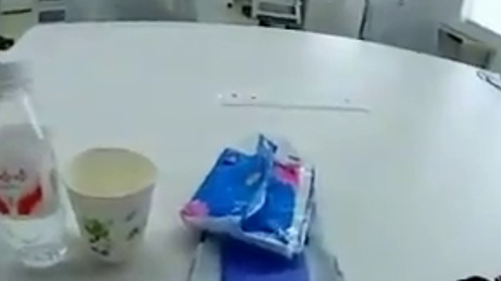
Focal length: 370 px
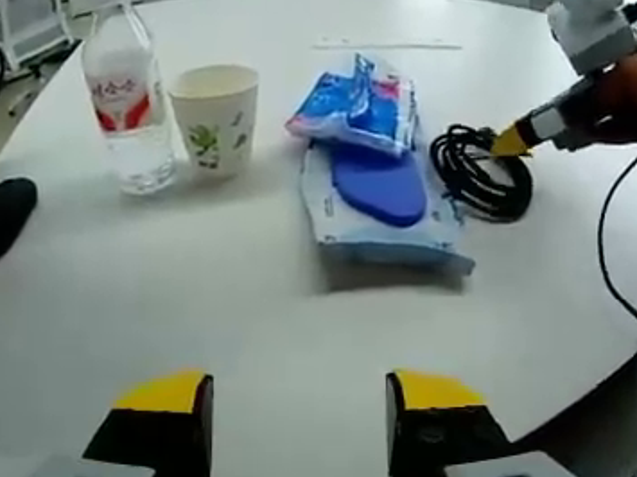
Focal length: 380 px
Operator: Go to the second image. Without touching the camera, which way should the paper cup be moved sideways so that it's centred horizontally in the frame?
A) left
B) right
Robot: B
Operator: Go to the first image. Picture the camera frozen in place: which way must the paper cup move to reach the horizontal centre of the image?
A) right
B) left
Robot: A
